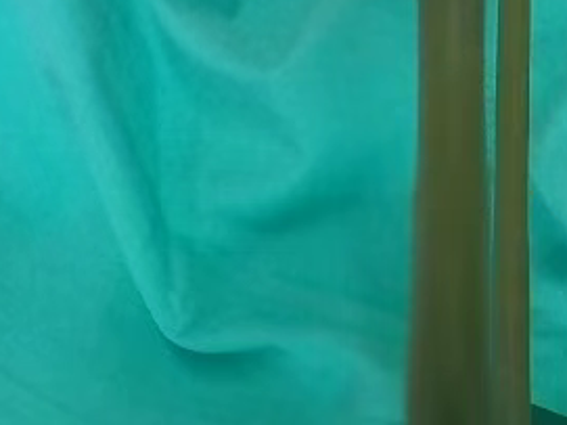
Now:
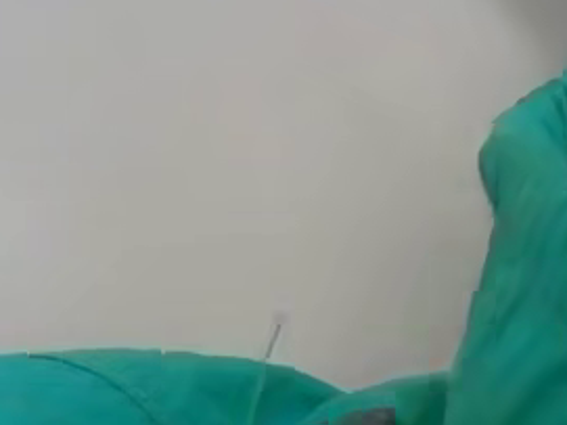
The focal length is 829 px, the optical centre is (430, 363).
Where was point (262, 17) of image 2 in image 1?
out of view
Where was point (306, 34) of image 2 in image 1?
out of view
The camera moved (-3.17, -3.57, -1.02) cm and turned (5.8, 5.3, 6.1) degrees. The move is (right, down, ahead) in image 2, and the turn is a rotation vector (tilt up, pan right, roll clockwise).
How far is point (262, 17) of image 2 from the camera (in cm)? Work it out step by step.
In image 1: out of view, so can't triangulate
Depth ≈ 28.3 cm
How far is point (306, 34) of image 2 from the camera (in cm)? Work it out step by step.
In image 1: out of view, so can't triangulate
Depth ≈ 27.5 cm
